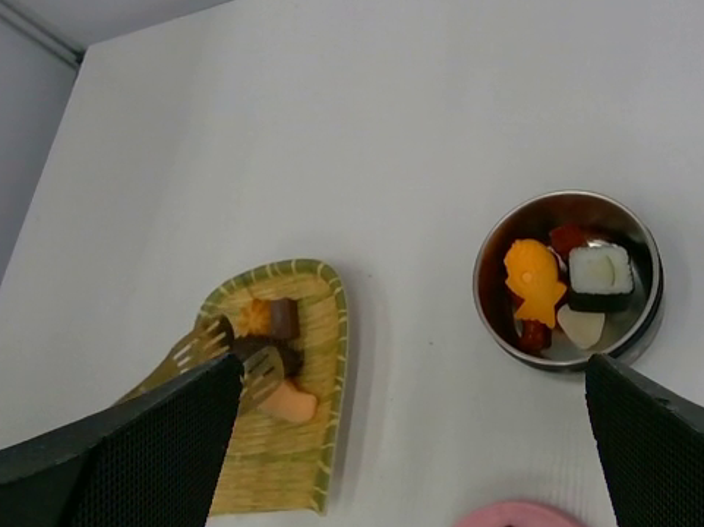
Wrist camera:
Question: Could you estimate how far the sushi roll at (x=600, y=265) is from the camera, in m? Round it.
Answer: Approx. 0.38 m.

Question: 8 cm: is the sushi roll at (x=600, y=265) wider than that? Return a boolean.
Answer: False

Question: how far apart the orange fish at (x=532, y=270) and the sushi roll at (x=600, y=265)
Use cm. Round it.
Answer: Approx. 5 cm.

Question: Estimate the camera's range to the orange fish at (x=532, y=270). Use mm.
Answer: Approx. 392 mm.

